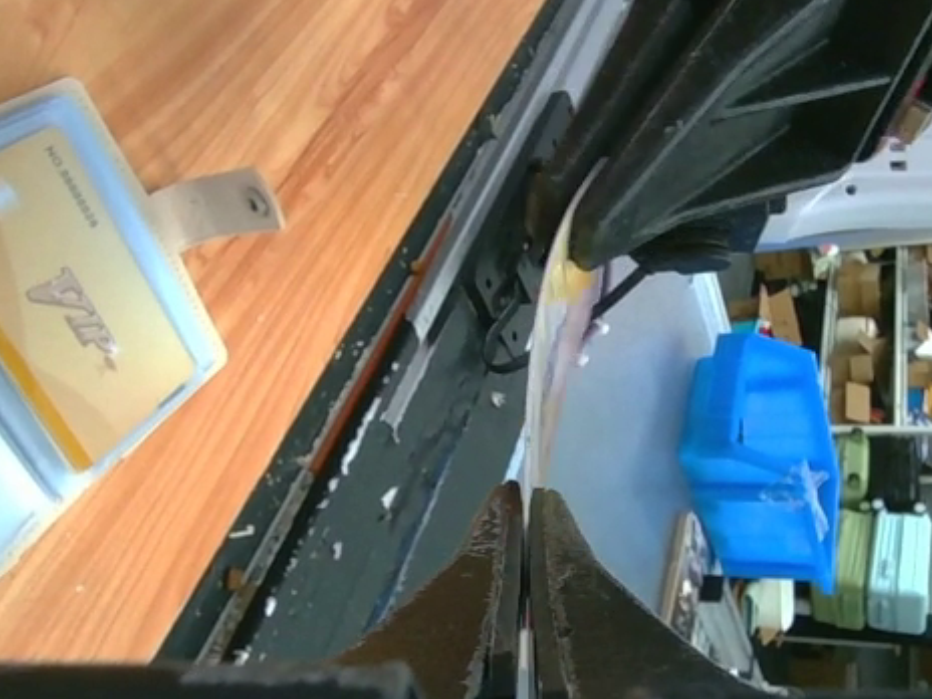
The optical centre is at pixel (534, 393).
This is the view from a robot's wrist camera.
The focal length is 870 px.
### Vector, fingertips to the yellow-gold credit card, camera axes x right, y down, z forward, centimetres.
(-14.1, -6.4, 8.4)

